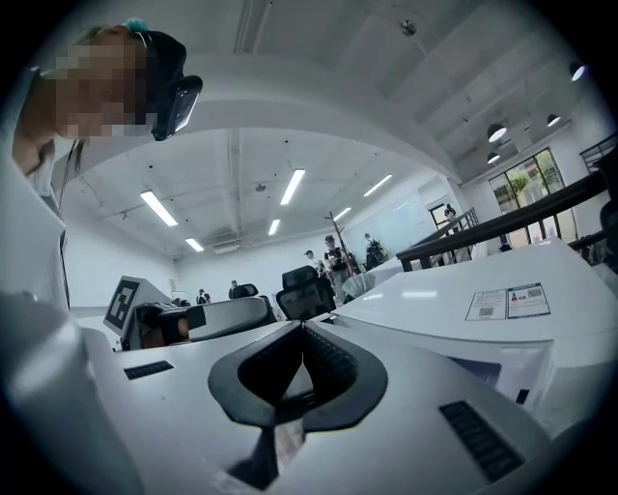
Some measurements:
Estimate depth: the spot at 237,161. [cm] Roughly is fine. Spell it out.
Two hundred thirty-two centimetres
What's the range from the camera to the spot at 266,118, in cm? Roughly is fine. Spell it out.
Seventy-eight centimetres
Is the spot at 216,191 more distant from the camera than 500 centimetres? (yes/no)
No
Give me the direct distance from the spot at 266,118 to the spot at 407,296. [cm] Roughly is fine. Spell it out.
One hundred twenty-two centimetres
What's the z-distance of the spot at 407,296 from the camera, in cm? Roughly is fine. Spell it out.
Twenty-five centimetres
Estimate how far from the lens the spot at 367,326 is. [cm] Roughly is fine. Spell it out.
Twenty-one centimetres
